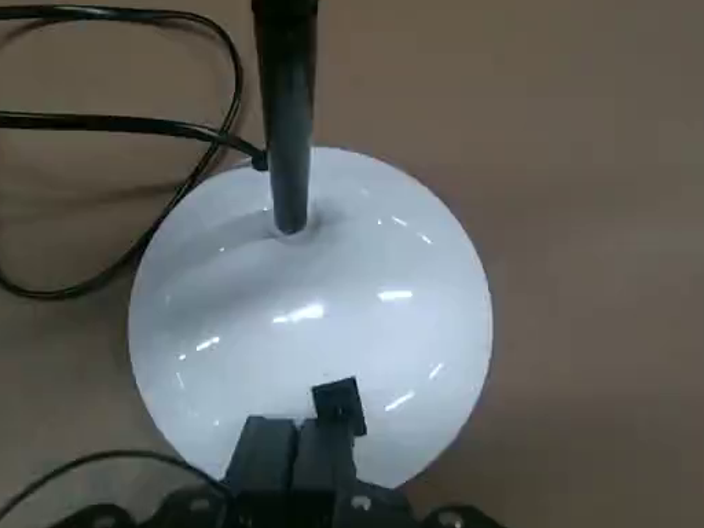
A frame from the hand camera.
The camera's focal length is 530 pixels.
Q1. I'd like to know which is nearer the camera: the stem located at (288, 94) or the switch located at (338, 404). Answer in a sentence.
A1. The stem is closer to the camera.

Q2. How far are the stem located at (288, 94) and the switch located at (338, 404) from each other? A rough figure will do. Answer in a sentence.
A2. It comes to 10 centimetres.

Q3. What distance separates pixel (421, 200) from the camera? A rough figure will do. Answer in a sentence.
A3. That's 22 centimetres.

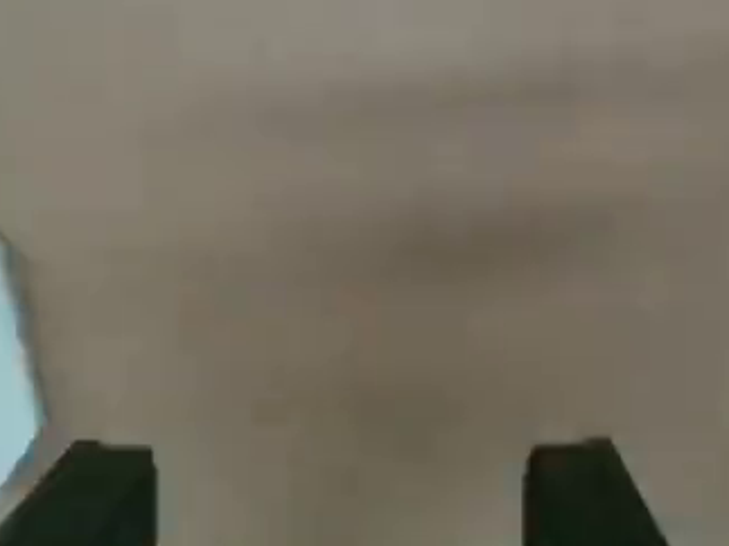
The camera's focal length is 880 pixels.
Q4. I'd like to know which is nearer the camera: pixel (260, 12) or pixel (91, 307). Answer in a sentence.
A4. Pixel (260, 12) is closer to the camera.

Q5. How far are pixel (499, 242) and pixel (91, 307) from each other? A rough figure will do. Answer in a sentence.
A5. It comes to 25 centimetres.

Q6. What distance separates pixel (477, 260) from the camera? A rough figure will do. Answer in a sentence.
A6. That's 51 centimetres.

